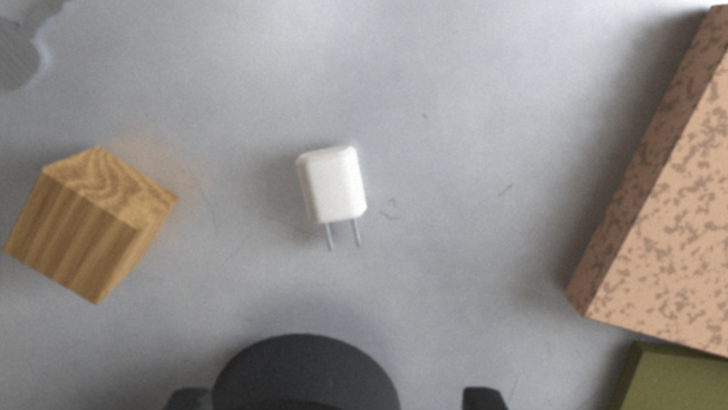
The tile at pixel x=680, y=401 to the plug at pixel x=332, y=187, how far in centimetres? 20.7 centimetres.
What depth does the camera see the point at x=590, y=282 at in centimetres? 21.7 centimetres.
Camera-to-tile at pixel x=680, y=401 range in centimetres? 24.4 centimetres.
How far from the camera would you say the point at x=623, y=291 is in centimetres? 21.1 centimetres.
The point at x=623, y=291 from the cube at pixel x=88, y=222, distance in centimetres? 22.2 centimetres.
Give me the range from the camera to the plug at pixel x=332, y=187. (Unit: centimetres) 20.1 centimetres.
